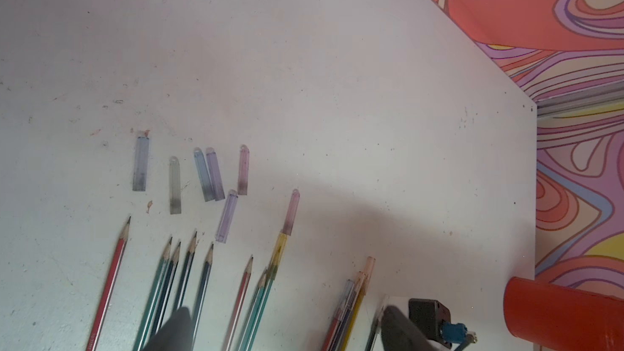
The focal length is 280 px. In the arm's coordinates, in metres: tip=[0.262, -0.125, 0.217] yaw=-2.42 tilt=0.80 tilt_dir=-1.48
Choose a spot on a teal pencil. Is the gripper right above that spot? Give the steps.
Teal pencil: at (142, 331)
Going straight down, the gripper lands at: (173, 250)
Offset right in the image ≈ -0.022 m
Offset up in the image ≈ -0.063 m
Image right, in the arm's axes = (cos(yaw), sin(yaw)) = (cos(-2.42), sin(-2.42)) = (-0.751, -0.661)
Image up, in the arm's axes = (-sin(yaw), cos(yaw)) = (0.661, -0.751)
Move = offset right · image right + offset up · image up = -0.022 · (-0.751, -0.661) + (-0.063) · (0.661, -0.751) = (-0.025, 0.062) m
Goal = tip + move = (0.262, -0.125) + (-0.025, 0.062) = (0.237, -0.063) m
Length of the move = √((-0.025)² + 0.062²) = 0.067 m
Lined up (within 0.02 m)? 0.067 ≥ 0.02, so no
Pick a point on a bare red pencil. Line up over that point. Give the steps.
Bare red pencil: at (125, 231)
Going straight down, the gripper lands at: (173, 250)
Offset right in the image ≈ -0.041 m
Offset up in the image ≈ 0.017 m
Image right, in the arm's axes = (cos(yaw), sin(yaw)) = (cos(-2.42), sin(-2.42)) = (-0.751, -0.661)
Image up, in the arm's axes = (-sin(yaw), cos(yaw)) = (0.661, -0.751)
Move = offset right · image right + offset up · image up = -0.041 · (-0.751, -0.661) + 0.017 · (0.661, -0.751) = (0.042, 0.014) m
Goal = tip + move = (0.262, -0.125) + (0.042, 0.014) = (0.304, -0.111) m
Length of the move = √(0.042² + 0.014²) = 0.044 m
Lined up already (within 0.02 m)? 0.044 ≥ 0.02, so no
